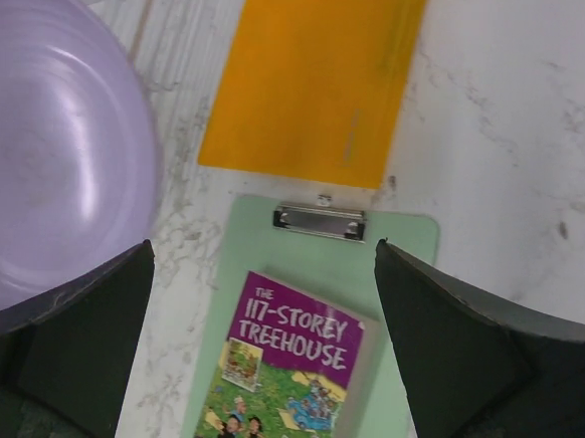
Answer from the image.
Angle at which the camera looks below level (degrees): 58
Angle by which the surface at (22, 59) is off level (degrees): 47
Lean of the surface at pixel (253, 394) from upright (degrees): 89
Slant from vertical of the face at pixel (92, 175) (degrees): 66
